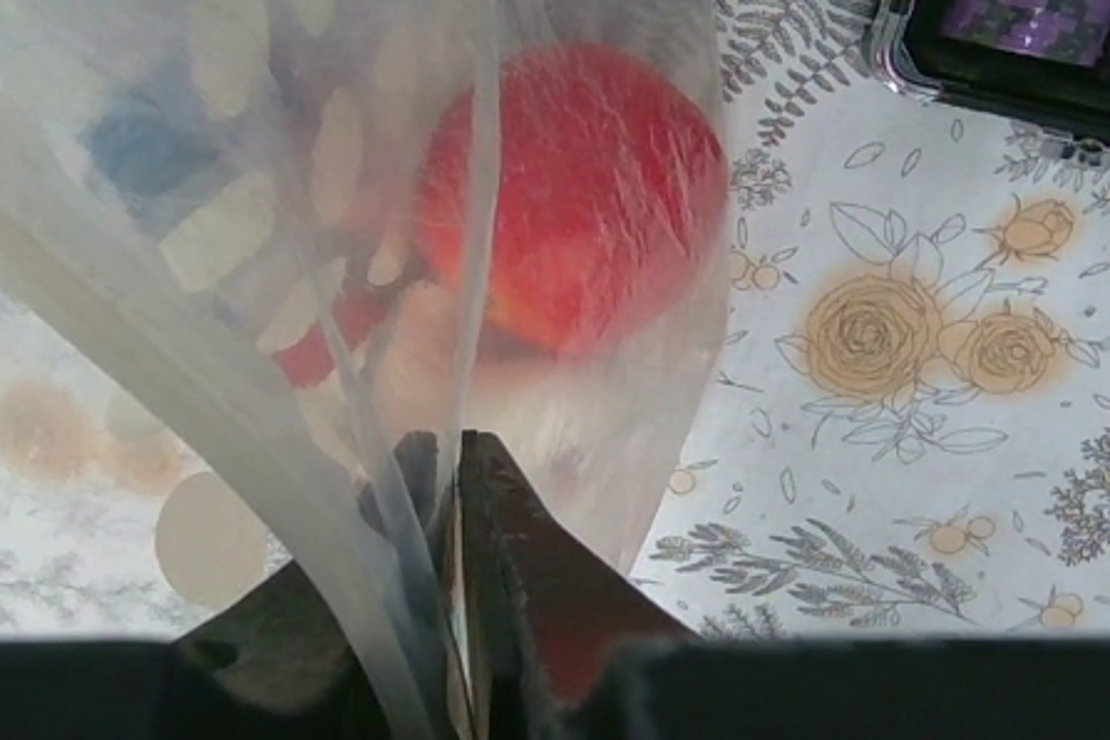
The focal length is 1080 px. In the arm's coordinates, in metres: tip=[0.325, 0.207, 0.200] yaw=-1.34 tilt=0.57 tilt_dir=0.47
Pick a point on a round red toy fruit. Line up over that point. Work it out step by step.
Round red toy fruit: pixel (587, 227)
Where the gripper would land: (552, 177)
Gap right in the image ~ 0.013 m
Gap up in the image ~ -0.003 m
Image right, in the arm's axes = (cos(yaw), sin(yaw)) = (cos(-1.34), sin(-1.34)) = (0.229, -0.973)
Image up, in the arm's axes = (-sin(yaw), cos(yaw)) = (0.973, 0.229)
Move = gap right * image right + gap up * image up = 0.013 * (0.229, -0.973) + (-0.003) * (0.973, 0.229) = (0.000, -0.013) m
Goal = tip + move = (0.325, 0.207) + (0.000, -0.013) = (0.325, 0.194) m
Length of the move = sqrt(0.000**2 + (-0.013)**2) = 0.013 m
Already lined up (within 0.02 m)? 0.013 < 0.02, so yes
